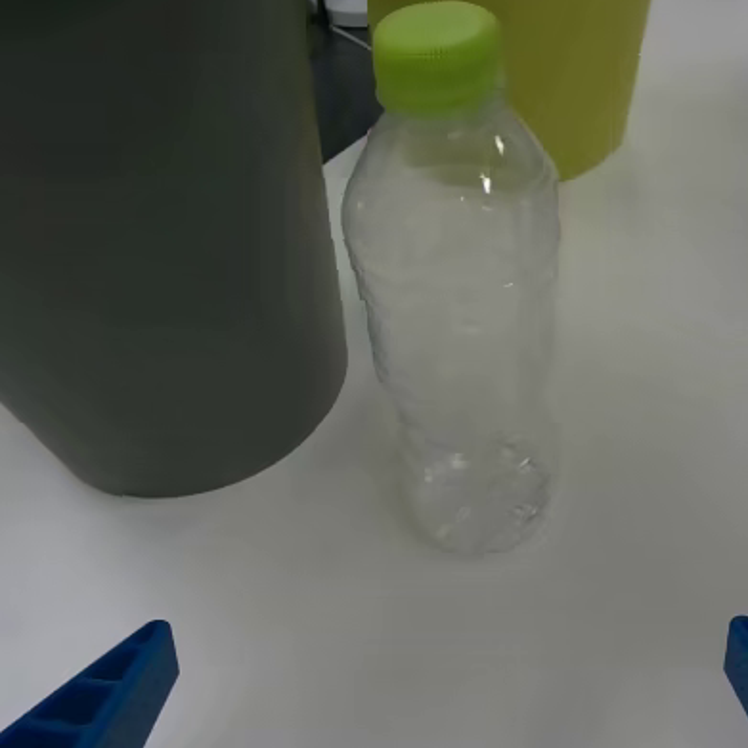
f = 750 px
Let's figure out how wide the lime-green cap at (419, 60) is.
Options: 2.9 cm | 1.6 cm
2.9 cm
